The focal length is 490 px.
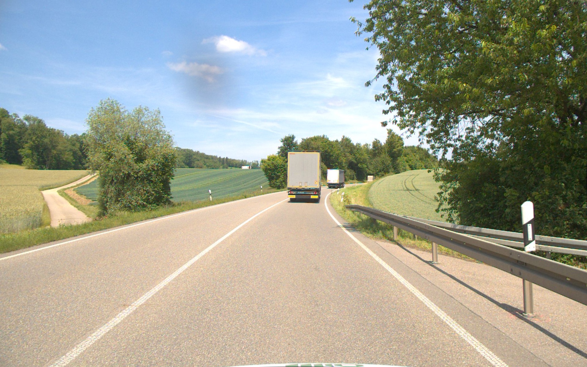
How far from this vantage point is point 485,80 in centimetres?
1100

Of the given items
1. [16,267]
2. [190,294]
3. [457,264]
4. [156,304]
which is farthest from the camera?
[457,264]

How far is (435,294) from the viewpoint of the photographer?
268 inches

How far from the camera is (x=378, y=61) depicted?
1409cm

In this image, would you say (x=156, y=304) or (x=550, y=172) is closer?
(x=156, y=304)

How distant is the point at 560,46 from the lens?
431 inches

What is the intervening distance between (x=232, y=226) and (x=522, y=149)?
9.68 m

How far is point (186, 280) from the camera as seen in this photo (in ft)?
25.5

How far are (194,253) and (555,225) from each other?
857cm

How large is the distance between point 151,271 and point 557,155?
36.0 ft

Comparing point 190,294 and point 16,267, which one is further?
point 16,267

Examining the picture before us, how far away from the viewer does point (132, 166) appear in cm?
3703

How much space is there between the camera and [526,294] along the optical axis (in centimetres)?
715

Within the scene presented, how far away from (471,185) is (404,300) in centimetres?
937

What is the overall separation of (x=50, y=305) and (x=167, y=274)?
2199mm

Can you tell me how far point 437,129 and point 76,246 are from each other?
11795 millimetres

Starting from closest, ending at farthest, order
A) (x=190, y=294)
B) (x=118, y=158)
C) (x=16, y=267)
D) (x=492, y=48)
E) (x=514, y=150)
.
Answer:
(x=190, y=294) → (x=16, y=267) → (x=492, y=48) → (x=514, y=150) → (x=118, y=158)

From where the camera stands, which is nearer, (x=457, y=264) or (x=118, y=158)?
(x=457, y=264)

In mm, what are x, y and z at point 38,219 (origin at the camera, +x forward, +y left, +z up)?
(35747, 18842, -2708)

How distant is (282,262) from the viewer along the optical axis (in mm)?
9485

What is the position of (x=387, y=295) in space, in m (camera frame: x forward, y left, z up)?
(6.81, -1.23, -1.51)

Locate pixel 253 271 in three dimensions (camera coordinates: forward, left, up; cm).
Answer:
(848, 76, -149)

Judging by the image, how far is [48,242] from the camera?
12429 millimetres
